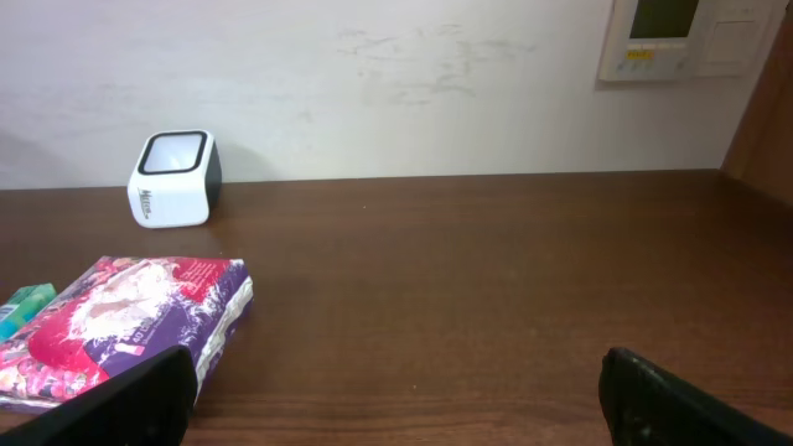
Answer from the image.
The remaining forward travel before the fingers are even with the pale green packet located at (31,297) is 17.7 cm.
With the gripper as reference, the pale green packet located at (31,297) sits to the left.
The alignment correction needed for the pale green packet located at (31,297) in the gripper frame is 27.6 cm to the left and 10.7 cm down.
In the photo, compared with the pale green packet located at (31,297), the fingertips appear lower.
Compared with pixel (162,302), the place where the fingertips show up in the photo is lower.
